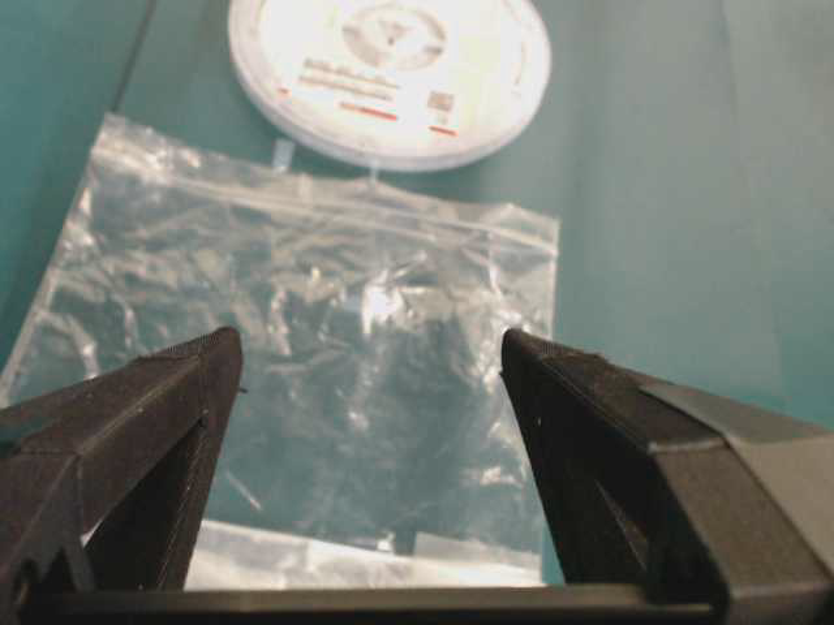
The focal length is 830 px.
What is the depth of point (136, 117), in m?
0.409
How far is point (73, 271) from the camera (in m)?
0.359
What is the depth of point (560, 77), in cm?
46.6
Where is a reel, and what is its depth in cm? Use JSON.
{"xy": [390, 70], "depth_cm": 43.6}
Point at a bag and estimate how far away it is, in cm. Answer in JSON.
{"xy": [314, 352], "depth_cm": 35.5}
